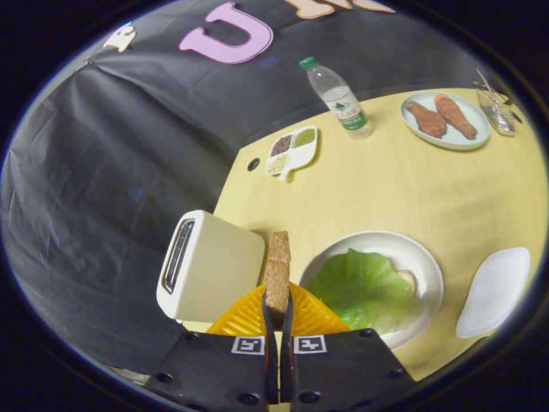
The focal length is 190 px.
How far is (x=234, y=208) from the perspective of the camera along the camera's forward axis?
0.56m

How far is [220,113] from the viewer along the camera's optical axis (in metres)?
0.65

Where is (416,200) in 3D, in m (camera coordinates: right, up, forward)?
(0.219, 0.012, 0.230)

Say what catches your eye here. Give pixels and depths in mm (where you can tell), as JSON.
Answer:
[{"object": "green leaf", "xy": [361, 286], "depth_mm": 197}, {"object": "yellow table", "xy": [396, 189], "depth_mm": 263}, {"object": "clear glass holder", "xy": [495, 108]}, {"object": "round white plate", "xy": [427, 269], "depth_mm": 162}, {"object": "water bottle", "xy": [342, 103]}, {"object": "cream toaster", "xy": [211, 269], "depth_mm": 272}]

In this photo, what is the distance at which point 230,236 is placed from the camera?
1.026 feet

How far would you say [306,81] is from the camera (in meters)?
0.47

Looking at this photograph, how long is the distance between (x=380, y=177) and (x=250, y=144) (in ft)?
1.86

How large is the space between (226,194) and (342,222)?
0.45m

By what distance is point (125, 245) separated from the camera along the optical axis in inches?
22.61

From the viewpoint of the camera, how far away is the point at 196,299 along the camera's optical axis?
0.24 m

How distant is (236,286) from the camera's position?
29.9 centimetres

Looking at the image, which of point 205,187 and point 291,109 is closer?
point 291,109

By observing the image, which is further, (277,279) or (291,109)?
(291,109)

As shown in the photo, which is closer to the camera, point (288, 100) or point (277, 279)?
point (277, 279)

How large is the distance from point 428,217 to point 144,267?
926 millimetres

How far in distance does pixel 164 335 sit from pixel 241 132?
1194 mm

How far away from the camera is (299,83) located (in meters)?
0.49

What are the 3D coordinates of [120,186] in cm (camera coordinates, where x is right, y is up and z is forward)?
(-63.2, 10.1, 57.3)
